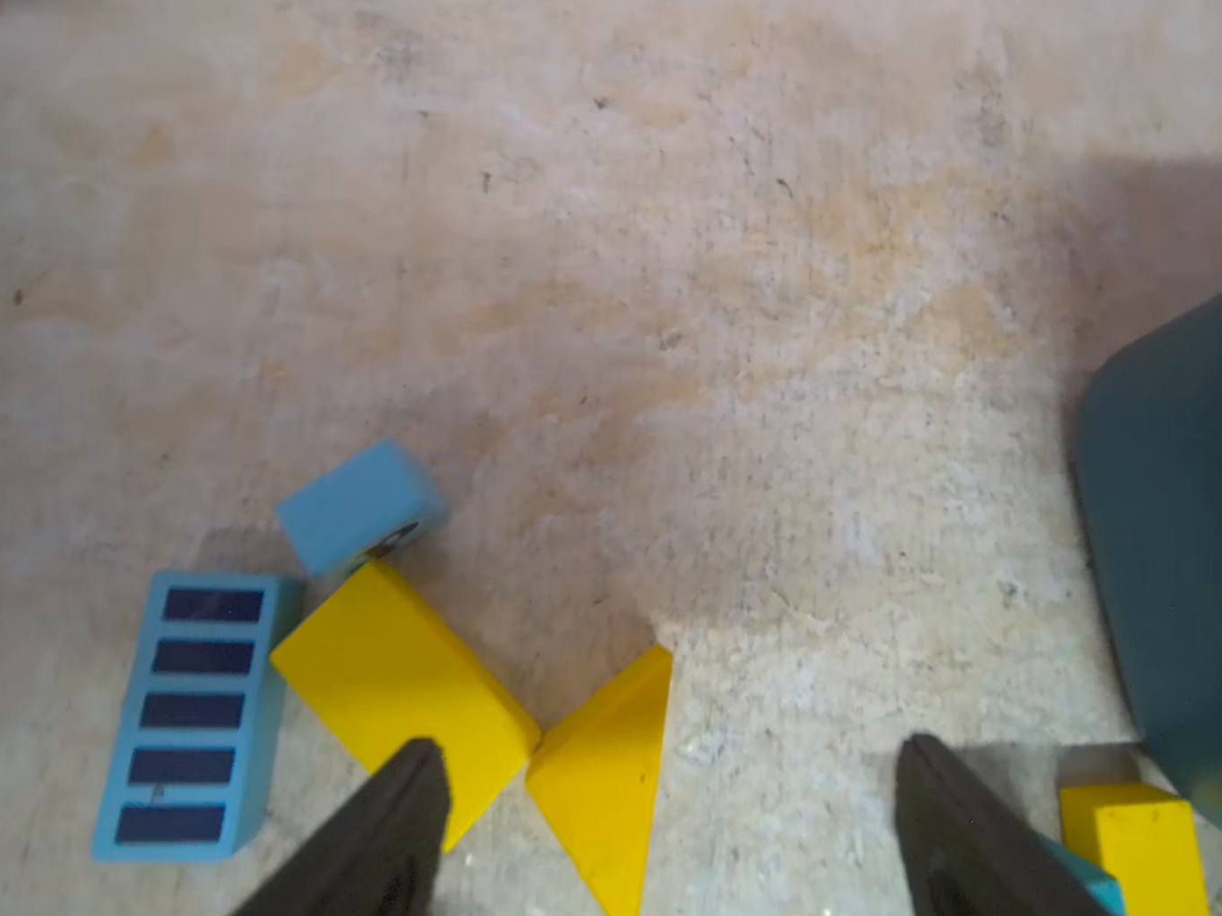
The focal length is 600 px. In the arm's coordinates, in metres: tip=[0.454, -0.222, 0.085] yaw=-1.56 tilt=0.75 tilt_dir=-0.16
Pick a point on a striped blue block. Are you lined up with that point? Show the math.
Striped blue block: at (192, 713)
Spot straight below the gripper: (636, 716)
Error right in the image ≈ -0.101 m
Error up in the image ≈ 0.001 m
Image right, in the arm's axes = (cos(yaw), sin(yaw)) = (cos(-1.56), sin(-1.56)) = (0.011, -1.000)
Image up, in the arm's axes = (-sin(yaw), cos(yaw)) = (1.000, 0.011)
Move = error right × image right + error up × image up = -0.101 × (0.011, -1.000) + 0.001 × (1.000, 0.011) = (0.000, 0.101) m
Goal = tip + move = (0.454, -0.222) + (0.000, 0.101) = (0.454, -0.121) m
Length of the move = √(0.000² + 0.101²) = 0.101 m
Lined up (within 0.02 m)? 0.101 ≥ 0.02, so no
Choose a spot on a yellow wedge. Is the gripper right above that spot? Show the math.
Yellow wedge: at (602, 788)
Spot straight below the gripper: (636, 716)
Error right in the image ≈ -0.007 m
Error up in the image ≈ -0.014 m
Image right, in the arm's axes = (cos(yaw), sin(yaw)) = (cos(-1.56), sin(-1.56)) = (0.011, -1.000)
Image up, in the arm's axes = (-sin(yaw), cos(yaw)) = (1.000, 0.011)
Move = error right × image right + error up × image up = -0.007 × (0.011, -1.000) + (-0.014) × (1.000, 0.011) = (-0.014, 0.007) m
Goal = tip + move = (0.454, -0.222) + (-0.014, 0.007) = (0.440, -0.215) m
Length of the move = √((-0.014)² + 0.007²) = 0.016 m
Lined up (within 0.02 m)? 0.016 < 0.02, so yes
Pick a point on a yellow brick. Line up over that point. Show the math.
Yellow brick: at (395, 685)
Spot straight below the gripper: (636, 716)
Error right in the image ≈ -0.057 m
Error up in the image ≈ 0.007 m
Image right, in the arm's axes = (cos(yaw), sin(yaw)) = (cos(-1.56), sin(-1.56)) = (0.011, -1.000)
Image up, in the arm's axes = (-sin(yaw), cos(yaw)) = (1.000, 0.011)
Move = error right × image right + error up × image up = -0.057 × (0.011, -1.000) + 0.007 × (1.000, 0.011) = (0.006, 0.057) m
Goal = tip + move = (0.454, -0.222) + (0.006, 0.057) = (0.460, -0.165) m
Length of the move = √(0.006² + 0.057²) = 0.057 m
Already lined up (within 0.02 m)? 0.057 ≥ 0.02, so no
